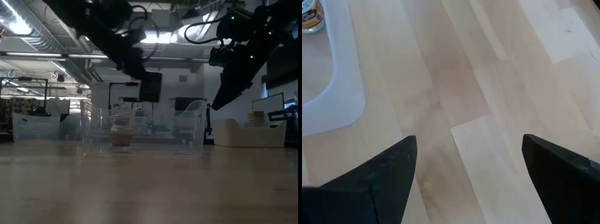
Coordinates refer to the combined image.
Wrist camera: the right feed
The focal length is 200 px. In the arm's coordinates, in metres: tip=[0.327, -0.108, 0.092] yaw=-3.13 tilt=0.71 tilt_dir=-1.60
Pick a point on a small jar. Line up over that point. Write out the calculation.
Small jar: at (304, 16)
Where the gripper would land: (455, 163)
Offset right in the picture ~ -0.155 m
Offset up in the picture ~ 0.138 m
Picture right, in the arm's axes = (cos(yaw), sin(yaw)) = (cos(-3.13), sin(-3.13)) = (-1.000, -0.012)
Picture up, in the arm's axes = (-sin(yaw), cos(yaw)) = (0.012, -1.000)
Move = offset right * picture right + offset up * picture up = -0.155 * (-1.000, -0.012) + 0.138 * (0.012, -1.000) = (0.157, -0.136) m
Target = tip + move = (0.327, -0.108) + (0.157, -0.136) = (0.484, -0.244) m
Distance to move = sqrt(0.157**2 + (-0.136)**2) = 0.208 m
Lined up already (within 0.02 m)? 0.208 >= 0.02, so no
